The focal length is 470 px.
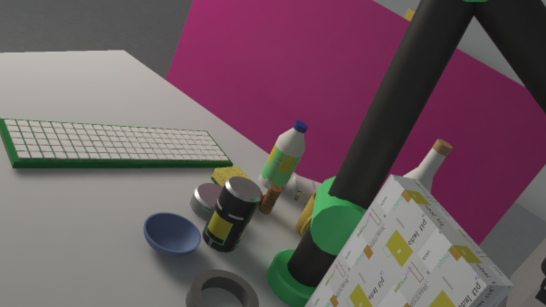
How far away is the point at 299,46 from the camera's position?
1.364 m

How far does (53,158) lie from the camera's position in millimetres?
818

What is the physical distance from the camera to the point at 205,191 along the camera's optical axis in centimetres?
88.6

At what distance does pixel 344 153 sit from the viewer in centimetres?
136.1

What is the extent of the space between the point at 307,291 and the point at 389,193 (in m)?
0.256

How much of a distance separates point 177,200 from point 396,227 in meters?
0.449

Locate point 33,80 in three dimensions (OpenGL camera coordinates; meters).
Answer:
(-0.504, 0.154, -1.035)

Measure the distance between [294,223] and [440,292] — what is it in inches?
19.52

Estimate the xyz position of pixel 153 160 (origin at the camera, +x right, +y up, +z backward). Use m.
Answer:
(-0.233, -0.015, -0.939)

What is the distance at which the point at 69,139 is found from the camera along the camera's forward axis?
88.3 cm

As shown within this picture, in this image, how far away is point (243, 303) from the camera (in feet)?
2.385

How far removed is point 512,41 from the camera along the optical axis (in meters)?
0.569

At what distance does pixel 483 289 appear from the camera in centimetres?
46.6
